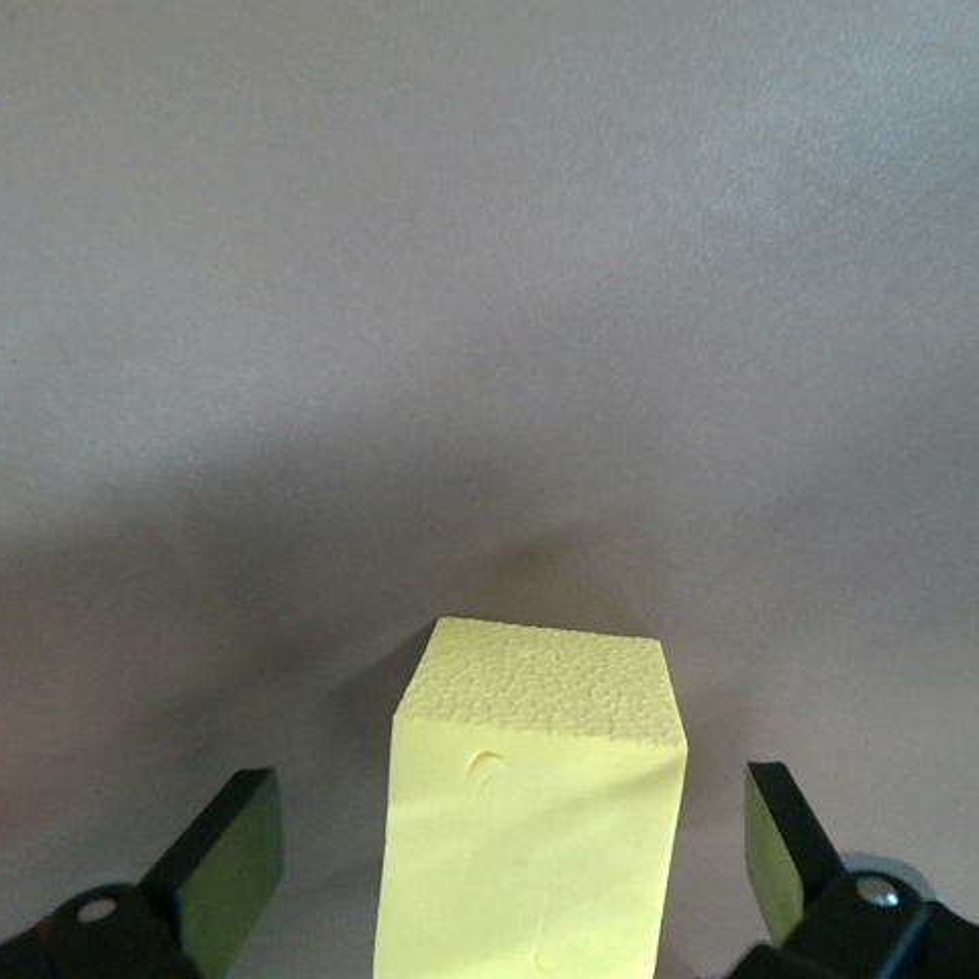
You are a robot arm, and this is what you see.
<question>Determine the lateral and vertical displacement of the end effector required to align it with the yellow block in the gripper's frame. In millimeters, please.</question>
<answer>6 mm to the right, 10 mm up</answer>
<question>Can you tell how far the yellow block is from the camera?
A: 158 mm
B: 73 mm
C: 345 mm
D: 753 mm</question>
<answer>A: 158 mm</answer>
